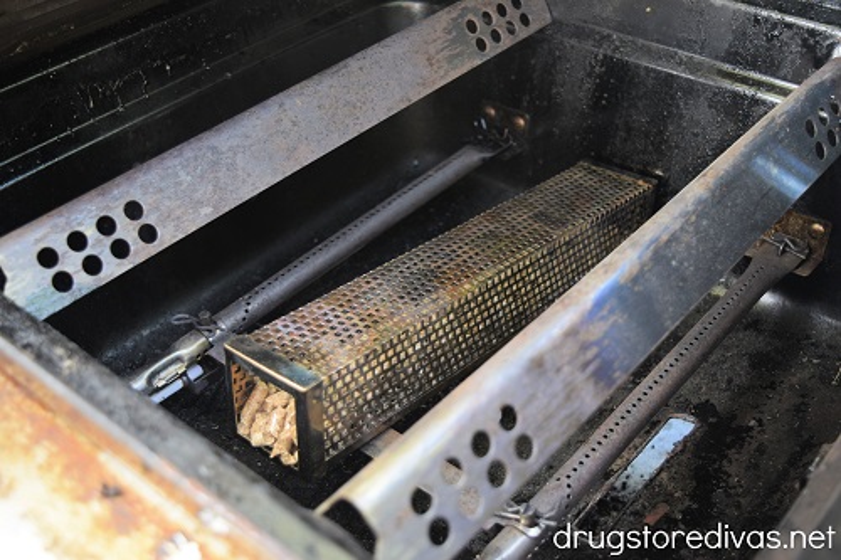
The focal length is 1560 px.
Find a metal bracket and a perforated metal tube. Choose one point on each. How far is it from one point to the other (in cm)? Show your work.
Metal bracket: pixel (798, 239), depth ≈ 92.5 cm
Perforated metal tube: pixel (434, 308), depth ≈ 84.7 cm
Gap in the image plane ≈ 21.9 cm
Depth gap = 92.5 - 84.7 = 7.8 cm
Total distance = √(gap in the image plane² + depth gap²) = √(21.9² + 7.8²) = 23.2 cm
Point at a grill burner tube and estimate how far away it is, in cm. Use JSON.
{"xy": [310, 266], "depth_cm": 95.7}
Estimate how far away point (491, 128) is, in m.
1.047
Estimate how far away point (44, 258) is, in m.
0.789
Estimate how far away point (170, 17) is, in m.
0.935
